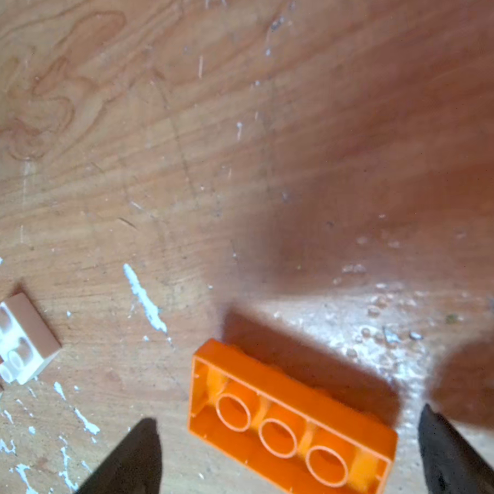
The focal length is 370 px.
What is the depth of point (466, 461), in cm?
7.5
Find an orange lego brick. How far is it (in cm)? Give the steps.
Location: (291, 435)
Endpoints: (191, 382), (383, 487)
Size in pixels = √((383 - 191)² + (487 - 382)²) = 219 px
True size ≈ 6.4 cm
Depth = focal length · true size / size in pixels = 370 · 6.4 / 219 = 10.8 cm
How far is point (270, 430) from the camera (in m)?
0.11
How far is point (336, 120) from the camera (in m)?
0.09
